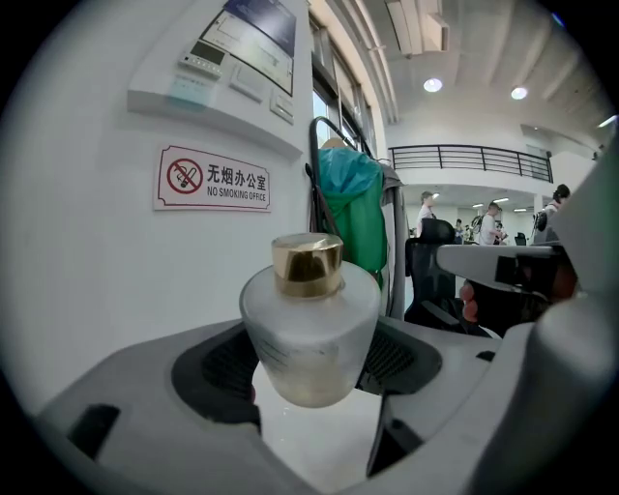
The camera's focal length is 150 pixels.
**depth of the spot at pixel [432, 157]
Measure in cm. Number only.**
350.7

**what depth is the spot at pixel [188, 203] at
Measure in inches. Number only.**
8.0

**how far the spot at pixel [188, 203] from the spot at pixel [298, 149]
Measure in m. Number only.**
0.312

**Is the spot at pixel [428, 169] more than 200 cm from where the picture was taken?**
yes

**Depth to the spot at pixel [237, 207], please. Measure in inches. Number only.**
11.3

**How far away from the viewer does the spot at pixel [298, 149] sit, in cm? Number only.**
36.6

